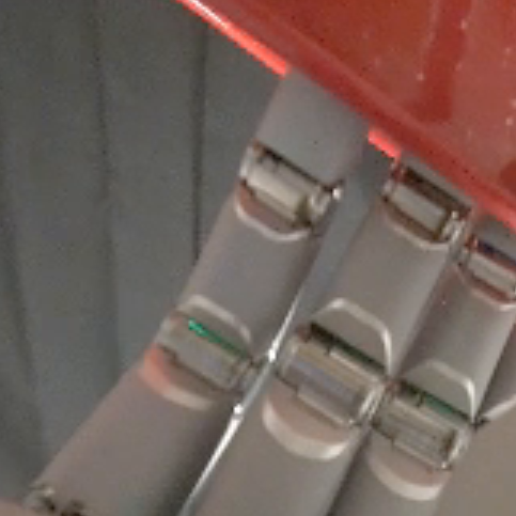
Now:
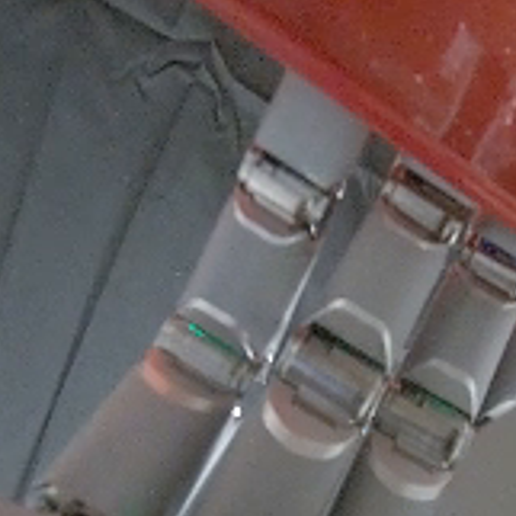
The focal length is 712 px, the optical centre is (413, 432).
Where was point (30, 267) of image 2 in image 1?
[131, 151]
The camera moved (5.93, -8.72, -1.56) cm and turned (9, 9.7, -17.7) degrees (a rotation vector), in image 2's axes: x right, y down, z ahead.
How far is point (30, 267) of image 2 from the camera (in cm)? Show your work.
In image 1: (131, 151)
Lens distortion: small, but non-square pixels can throw off triangulation
Depth by eye ≈ 69.8 cm
